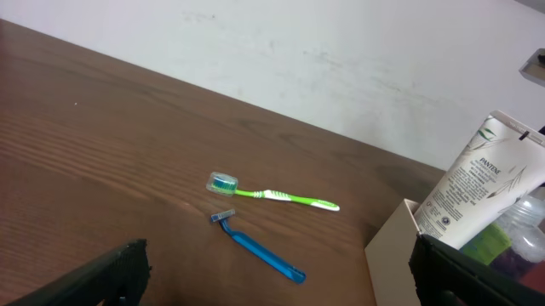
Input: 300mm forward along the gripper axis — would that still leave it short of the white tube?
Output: No
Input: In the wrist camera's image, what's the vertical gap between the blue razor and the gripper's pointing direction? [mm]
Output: 158mm down
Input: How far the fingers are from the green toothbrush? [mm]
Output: 253mm
